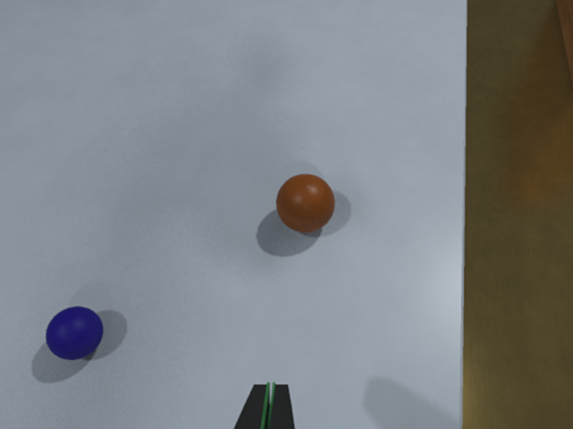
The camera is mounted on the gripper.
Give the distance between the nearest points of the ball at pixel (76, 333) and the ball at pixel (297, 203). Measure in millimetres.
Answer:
126 mm
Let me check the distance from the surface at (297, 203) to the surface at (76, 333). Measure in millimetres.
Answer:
147 mm
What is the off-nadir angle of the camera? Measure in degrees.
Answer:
34°
